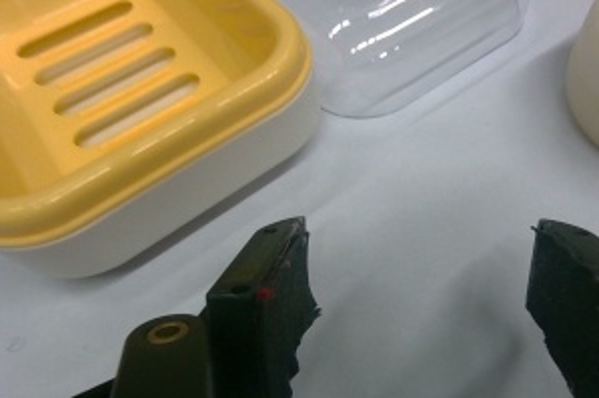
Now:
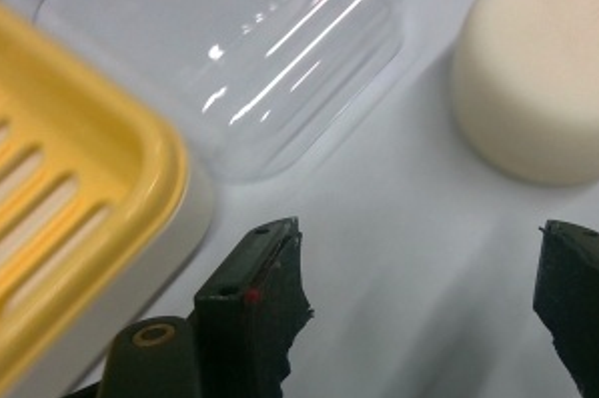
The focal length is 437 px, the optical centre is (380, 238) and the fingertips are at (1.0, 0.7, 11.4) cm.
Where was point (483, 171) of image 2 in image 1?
[587, 153]
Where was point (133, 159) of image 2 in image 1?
[255, 62]
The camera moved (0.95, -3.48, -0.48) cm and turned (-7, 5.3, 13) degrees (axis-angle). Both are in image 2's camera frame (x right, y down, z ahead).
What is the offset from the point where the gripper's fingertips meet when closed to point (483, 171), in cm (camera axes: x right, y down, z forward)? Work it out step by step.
In image 1: (587, 153)
Lens distortion: small
With the camera's turn undone = (587, 153) rotated by (7, -5.3, -13) degrees = (516, 60)
Disparity in y = 60 − 171 = -111 px
Pixels from centre = 60 − 238 = -178 px
Depth = (focal length × move down − pixels from centre × move ahead) / disparity = (437 × (-3.48) − (-178) × (-0.48)) / (-111) = (-1520.76 − 85.44) / (-111) = -1606.2 / (-111) = 14.5 cm
Right of the camera = (x − centre x) × depth / focal length = (483 − 380) × 14.5 / 437 = 3.4 cm
Down from the camera = (y − centre y) × depth / focal length = (171 − 238) × 14.5 / 437 = -2.2 cm
Offset = (right, down, depth) − fingertips = (3.4, -2.2, 14.5) − (1.0, 0.7, 11.4) = (2.4, -2.9, 3.1) cm
Is that point where the fingertips would close? no
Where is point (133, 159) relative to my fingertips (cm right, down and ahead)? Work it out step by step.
In image 1: (255, 62)
Lens distortion: small
With the camera's turn undone = (255, 62) rotated by (7, -5.3, -13) degrees = (155, 30)
Disparity in y = 30 − 159 = -129 px
Pixels from centre = 30 − 238 = -208 px
Depth = (focal length × move down − pixels from centre × move ahead) / disparity = (437 × (-3.48) − (-208) × (-0.48)) / (-129) = (-1520.76 − 99.84) / (-129) = -1620.6 / (-129) = 12.6 cm
Right of the camera = (x − centre x) × depth / focal length = (133 − 380) × 12.6 / 437 = -7.1 cm
Down from the camera = (y − centre y) × depth / focal length = (159 − 238) × 12.6 / 437 = -2.3 cm
Offset = (right, down, depth) − fingertips = (-7.1, -2.3, 12.6) − (1.0, 0.7, 11.4) = (-8.1, -3.0, 1.2) cm
Is that point where the fingertips would close? no
